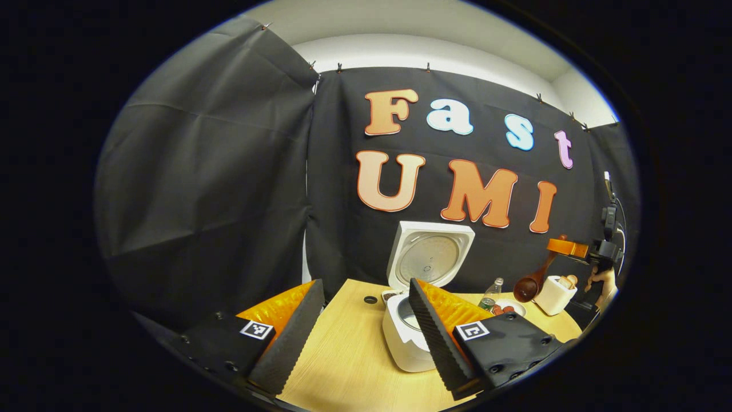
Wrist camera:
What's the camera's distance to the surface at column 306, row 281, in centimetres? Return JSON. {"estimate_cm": 104.1}
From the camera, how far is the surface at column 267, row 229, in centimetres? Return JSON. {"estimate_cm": 72.3}
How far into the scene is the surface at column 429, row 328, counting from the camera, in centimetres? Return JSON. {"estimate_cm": 8.3}
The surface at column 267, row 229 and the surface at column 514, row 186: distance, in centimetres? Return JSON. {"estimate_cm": 118.6}
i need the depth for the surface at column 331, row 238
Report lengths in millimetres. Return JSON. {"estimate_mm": 1025}
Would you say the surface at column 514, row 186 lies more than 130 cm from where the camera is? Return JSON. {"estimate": false}
